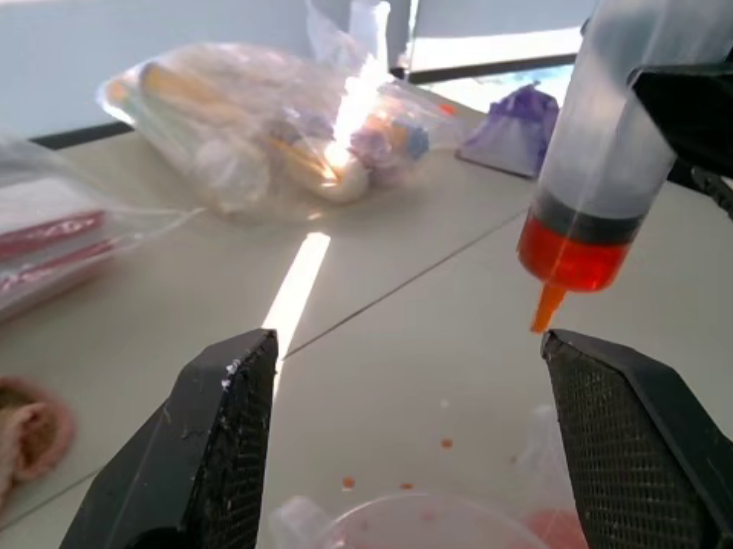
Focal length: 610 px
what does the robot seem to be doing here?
dispensing liquid from a syringe
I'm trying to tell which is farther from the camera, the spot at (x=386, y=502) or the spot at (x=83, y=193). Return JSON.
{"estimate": "spot at (x=83, y=193)"}
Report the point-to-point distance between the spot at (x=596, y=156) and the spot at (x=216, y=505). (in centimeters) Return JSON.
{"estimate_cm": 16.8}
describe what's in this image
A wrist view of two black gripper jaws over a pale tabletop, with a clear syringe of red-orange liquid at right, a clear container rim and orange-red spots below, and plastic bags of items in the background.
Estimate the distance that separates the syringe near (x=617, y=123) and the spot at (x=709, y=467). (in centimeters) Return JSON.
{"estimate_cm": 14.2}
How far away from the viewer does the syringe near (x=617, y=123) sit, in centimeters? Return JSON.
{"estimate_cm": 18.3}
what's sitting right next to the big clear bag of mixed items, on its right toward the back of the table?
a small purple and white bag
